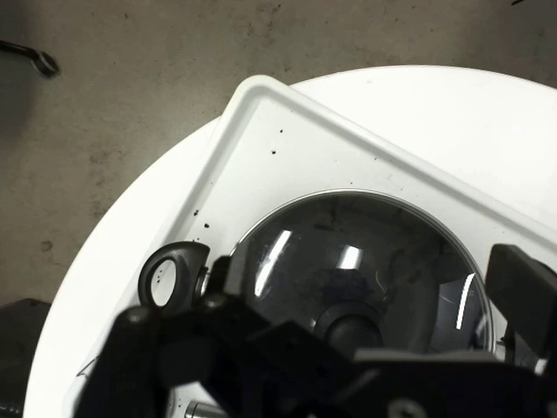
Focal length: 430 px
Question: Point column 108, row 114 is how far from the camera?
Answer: Roughly 134.4 cm.

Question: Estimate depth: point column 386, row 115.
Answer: It's 49.7 cm away.

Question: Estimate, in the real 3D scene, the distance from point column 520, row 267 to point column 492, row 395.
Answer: Close to 6.6 cm.

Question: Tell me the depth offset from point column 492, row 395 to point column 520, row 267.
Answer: It's 5.2 cm farther away.

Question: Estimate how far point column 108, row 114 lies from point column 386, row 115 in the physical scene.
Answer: Somewhere around 108.7 cm.

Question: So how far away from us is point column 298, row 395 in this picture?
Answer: Close to 8.3 cm.

